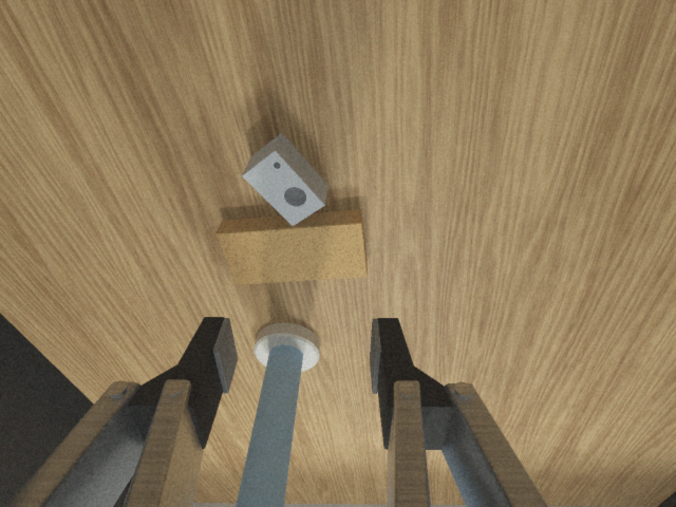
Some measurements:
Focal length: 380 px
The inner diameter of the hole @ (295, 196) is 2.0 centimetres.
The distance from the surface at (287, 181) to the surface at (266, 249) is 9.4 centimetres.
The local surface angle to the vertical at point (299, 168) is 1 deg.
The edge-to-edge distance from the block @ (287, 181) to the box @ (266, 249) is 1.0 centimetres.
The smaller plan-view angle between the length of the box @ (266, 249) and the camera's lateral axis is 7 deg.
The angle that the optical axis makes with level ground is 50 deg.
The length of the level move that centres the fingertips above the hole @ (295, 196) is 7.7 centimetres.
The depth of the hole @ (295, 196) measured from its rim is 1.2 centimetres.
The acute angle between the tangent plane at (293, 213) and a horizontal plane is 0 deg.
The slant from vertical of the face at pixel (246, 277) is 90 deg.
